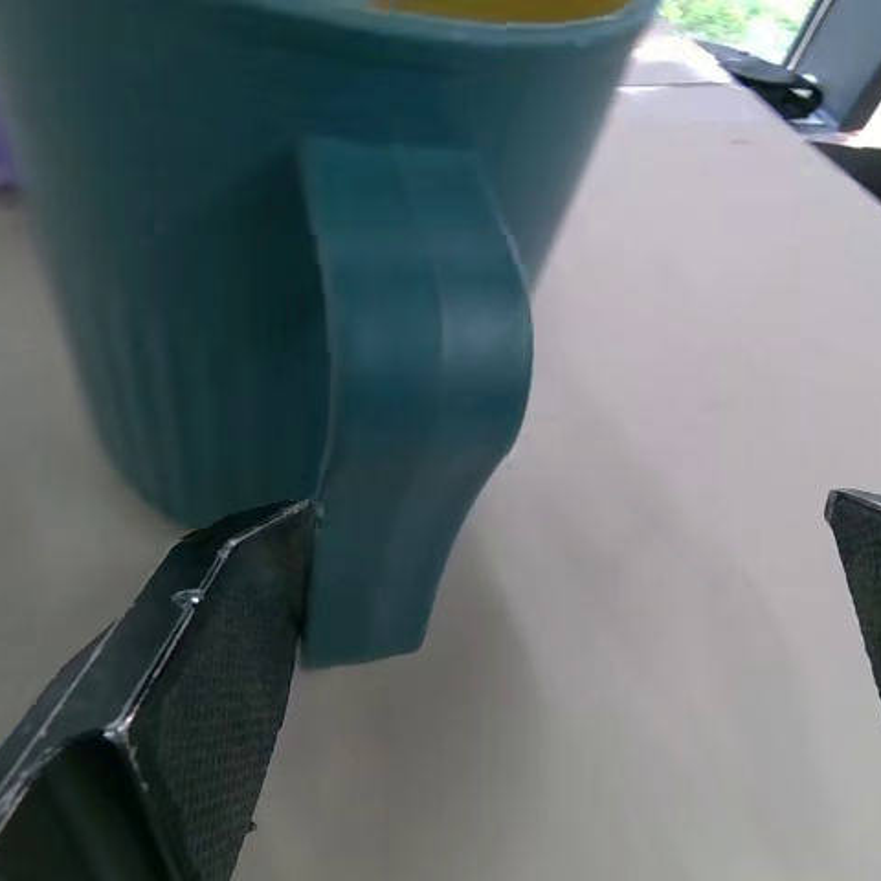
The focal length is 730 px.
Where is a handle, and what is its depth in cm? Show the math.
Pixel: (423, 279)
Edges: (331, 401), (525, 400)
Apparent size = √((525 − 331)² + (401 − 400)²) = 194 px
Real size ≈ 1.8 cm
Depth = focal length × real size / apparent size = 730 × 1.8 / 194 = 6.8 cm
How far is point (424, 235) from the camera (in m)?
0.066
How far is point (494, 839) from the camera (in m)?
0.106
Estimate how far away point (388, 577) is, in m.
0.083
